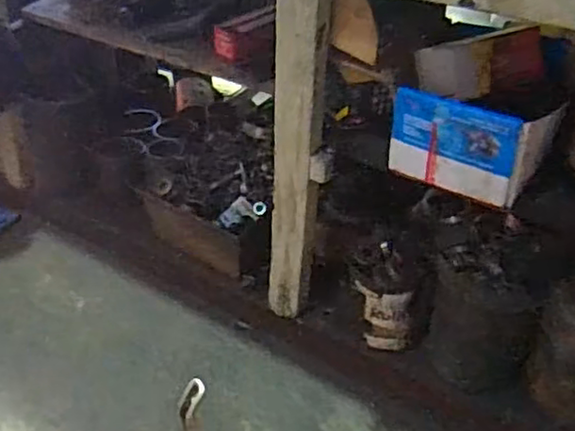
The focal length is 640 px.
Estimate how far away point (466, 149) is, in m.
0.877
